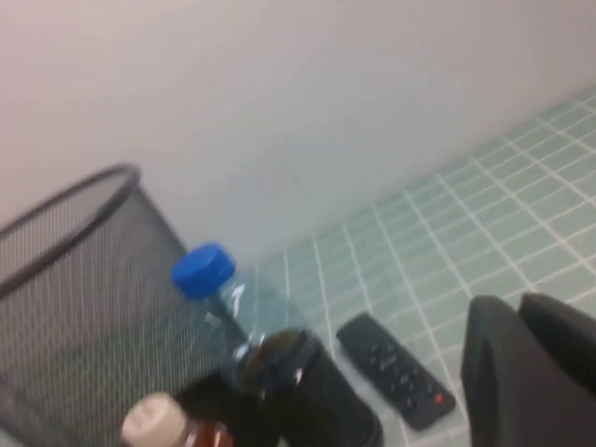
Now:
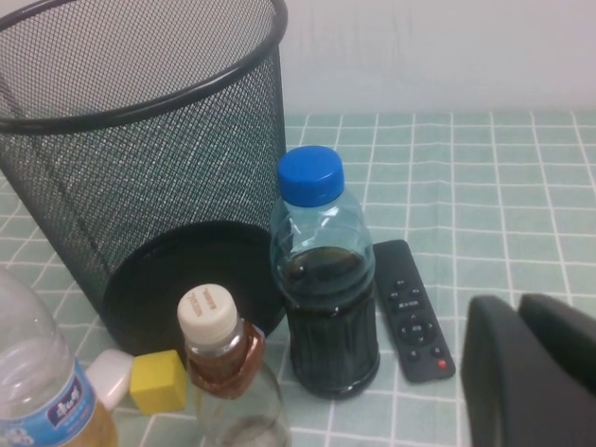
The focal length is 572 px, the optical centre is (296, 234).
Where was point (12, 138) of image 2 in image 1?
out of view
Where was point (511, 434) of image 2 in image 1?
on the gripper
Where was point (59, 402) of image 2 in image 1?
out of view
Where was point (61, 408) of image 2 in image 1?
out of view
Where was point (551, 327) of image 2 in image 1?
on the gripper
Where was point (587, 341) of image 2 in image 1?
on the gripper
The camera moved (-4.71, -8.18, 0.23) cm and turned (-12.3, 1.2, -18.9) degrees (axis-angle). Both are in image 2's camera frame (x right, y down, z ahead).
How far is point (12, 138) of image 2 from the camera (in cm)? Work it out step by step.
Same point in image 1: out of view, so can't triangulate
Depth by eye ≈ 34.9 cm
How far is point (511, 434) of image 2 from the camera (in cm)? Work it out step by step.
Same point in image 1: it moves with the camera, so can't triangulate
Depth by eye ≈ 7.2 cm
